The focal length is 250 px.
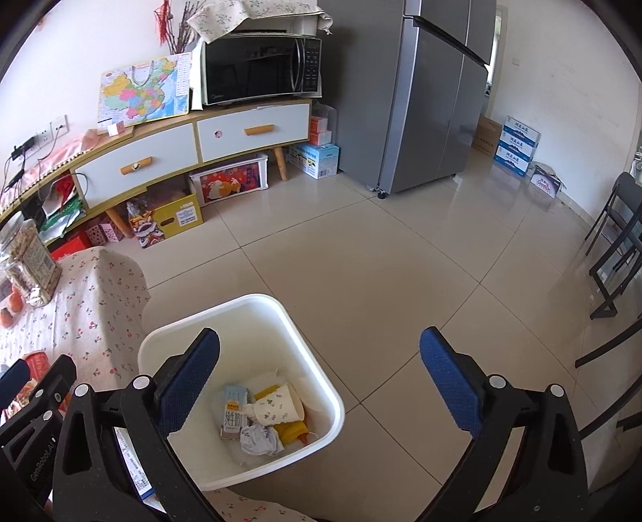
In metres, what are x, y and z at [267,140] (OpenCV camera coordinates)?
(-0.219, -0.497, 0.909)

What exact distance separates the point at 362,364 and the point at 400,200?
31.36 inches

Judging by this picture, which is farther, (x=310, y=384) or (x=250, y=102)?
(x=250, y=102)

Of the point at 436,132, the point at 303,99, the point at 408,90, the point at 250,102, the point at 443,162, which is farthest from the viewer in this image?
the point at 443,162

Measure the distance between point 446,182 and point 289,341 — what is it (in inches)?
54.74

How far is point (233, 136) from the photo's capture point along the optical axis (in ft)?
2.657

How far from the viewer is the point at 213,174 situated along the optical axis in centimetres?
90.1

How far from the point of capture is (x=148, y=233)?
2.433 feet

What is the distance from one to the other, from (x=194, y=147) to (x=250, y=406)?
834 millimetres

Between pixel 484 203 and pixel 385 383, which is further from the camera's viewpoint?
pixel 484 203

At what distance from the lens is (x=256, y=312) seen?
34.8 cm

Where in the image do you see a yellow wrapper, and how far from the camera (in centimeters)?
[294, 433], 39.2 centimeters

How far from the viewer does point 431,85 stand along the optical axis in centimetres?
73.3

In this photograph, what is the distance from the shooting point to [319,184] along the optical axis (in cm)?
113.4

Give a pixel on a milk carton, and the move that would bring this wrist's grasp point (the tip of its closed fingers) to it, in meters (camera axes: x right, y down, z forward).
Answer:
(233, 414), offset (-0.178, 0.272, 0.281)

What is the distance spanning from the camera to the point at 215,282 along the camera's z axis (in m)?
0.689

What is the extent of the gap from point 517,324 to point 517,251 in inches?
18.26

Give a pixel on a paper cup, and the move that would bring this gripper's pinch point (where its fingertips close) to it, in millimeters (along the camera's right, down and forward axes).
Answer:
(281,407), offset (-72, 226, 260)

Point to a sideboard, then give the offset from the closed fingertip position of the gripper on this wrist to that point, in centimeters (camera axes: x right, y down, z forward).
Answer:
(192, 140), offset (-45.9, -47.0, 59.3)

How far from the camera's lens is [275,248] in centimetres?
80.8

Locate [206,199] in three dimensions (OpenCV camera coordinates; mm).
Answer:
(-489, -265, 951)
